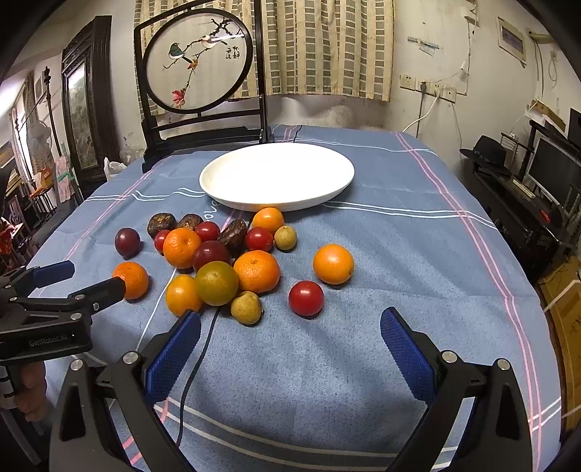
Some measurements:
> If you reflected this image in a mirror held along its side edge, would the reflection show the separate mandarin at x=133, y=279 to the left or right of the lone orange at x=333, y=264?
Right.
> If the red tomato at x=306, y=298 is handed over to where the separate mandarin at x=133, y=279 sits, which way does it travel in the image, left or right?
Left.
